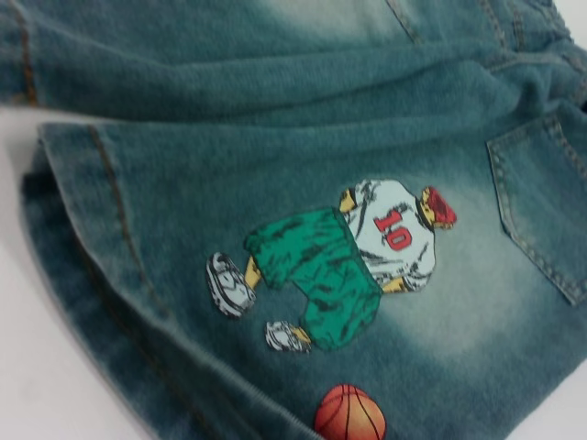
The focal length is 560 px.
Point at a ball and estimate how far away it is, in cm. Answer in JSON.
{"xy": [347, 414], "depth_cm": 21.2}
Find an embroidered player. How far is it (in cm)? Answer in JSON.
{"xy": [359, 251], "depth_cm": 25.4}
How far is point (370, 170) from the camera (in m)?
0.28
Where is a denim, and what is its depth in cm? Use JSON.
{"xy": [260, 107], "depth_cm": 23.9}
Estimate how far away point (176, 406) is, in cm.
17.7
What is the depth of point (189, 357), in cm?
18.2
